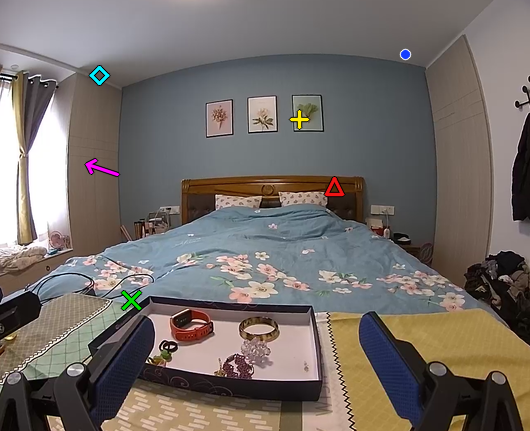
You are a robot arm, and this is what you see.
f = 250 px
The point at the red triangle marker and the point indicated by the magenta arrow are 2.59 metres apart.
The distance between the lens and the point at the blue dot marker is 1.97 metres.
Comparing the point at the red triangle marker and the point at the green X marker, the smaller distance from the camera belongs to the point at the green X marker.
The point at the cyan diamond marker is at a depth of 2.14 metres.
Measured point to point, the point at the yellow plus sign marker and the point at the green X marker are 2.29 metres apart.
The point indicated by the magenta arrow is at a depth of 2.22 metres.
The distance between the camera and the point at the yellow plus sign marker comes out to 2.42 metres.
